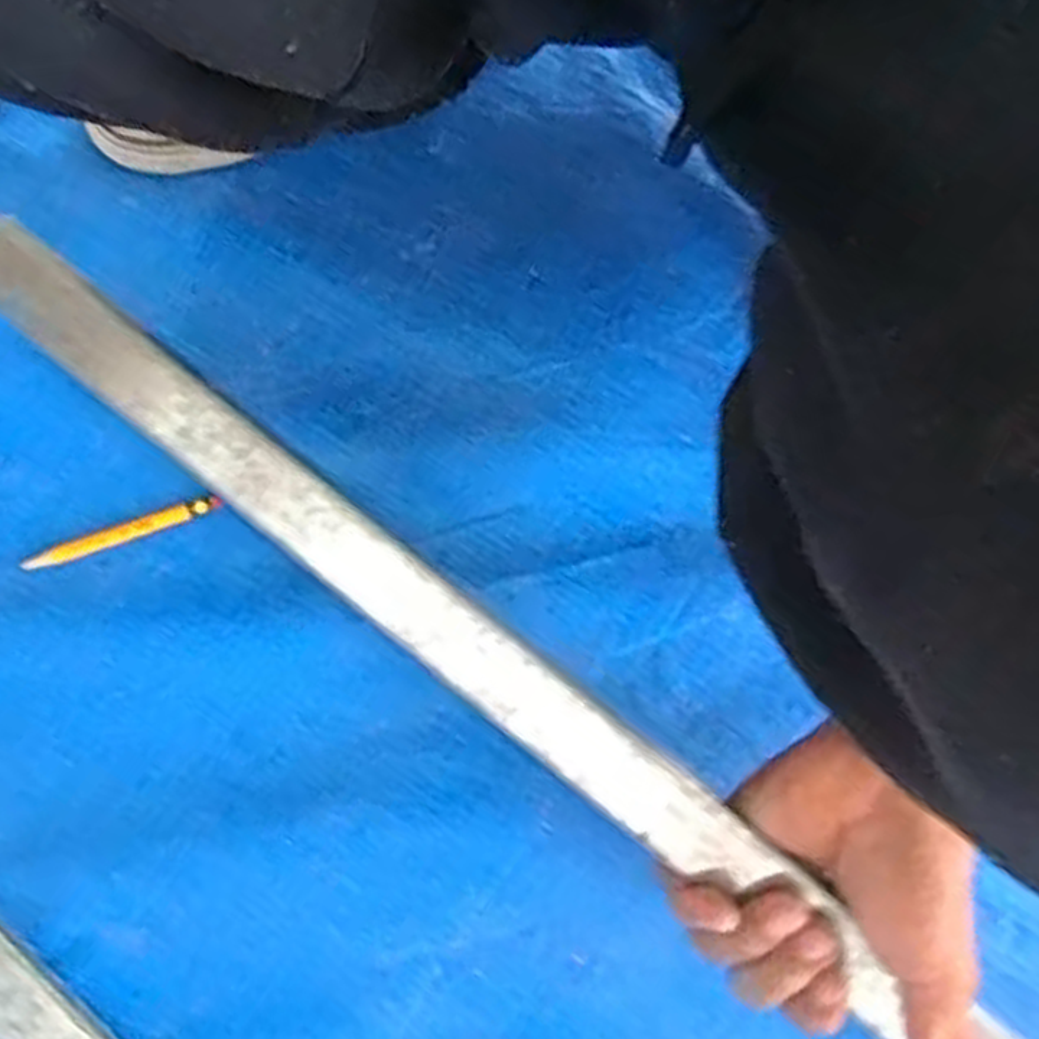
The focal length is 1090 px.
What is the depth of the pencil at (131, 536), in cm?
57.0
